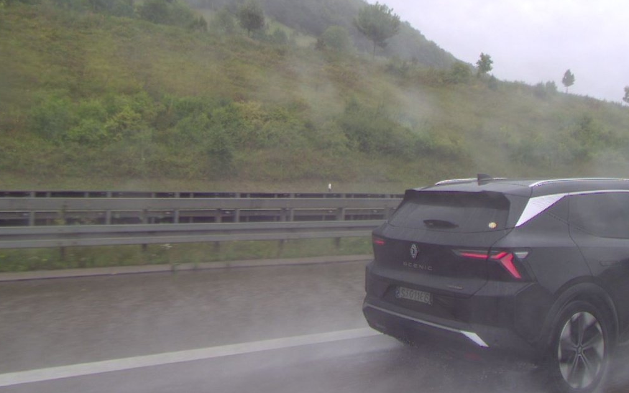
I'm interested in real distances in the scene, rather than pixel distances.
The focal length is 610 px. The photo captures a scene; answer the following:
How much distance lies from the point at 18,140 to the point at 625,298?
1260 inches

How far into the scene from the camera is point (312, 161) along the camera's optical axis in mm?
39017

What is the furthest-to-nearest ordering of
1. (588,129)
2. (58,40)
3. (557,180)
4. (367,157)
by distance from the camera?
(588,129) > (557,180) > (58,40) > (367,157)

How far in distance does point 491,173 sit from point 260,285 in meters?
47.3

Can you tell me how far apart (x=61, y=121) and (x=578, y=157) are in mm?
48164

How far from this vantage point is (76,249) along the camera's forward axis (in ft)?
32.2

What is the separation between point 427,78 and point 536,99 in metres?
16.7

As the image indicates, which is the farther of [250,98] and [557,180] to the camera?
[557,180]

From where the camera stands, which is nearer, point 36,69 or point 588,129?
point 36,69

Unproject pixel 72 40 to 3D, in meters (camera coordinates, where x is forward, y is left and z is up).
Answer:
(48.83, 19.70, 12.21)

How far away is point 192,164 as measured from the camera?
34.5 meters

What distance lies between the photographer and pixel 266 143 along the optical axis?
1583 inches

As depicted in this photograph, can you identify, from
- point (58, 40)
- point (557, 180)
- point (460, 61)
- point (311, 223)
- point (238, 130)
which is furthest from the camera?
point (460, 61)

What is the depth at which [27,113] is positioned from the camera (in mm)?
34831

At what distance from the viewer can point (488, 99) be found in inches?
2847

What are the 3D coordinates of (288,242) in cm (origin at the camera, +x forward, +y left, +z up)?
(330, 14, -24)

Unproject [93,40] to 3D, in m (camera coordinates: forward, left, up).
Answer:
(50.26, 18.46, 12.55)

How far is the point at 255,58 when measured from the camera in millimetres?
58405

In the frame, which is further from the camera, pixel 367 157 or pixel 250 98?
pixel 250 98

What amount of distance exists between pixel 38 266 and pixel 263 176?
2754 cm

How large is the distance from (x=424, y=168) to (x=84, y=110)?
2357 centimetres

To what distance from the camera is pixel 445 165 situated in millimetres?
46301

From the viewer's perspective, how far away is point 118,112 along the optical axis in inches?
1412
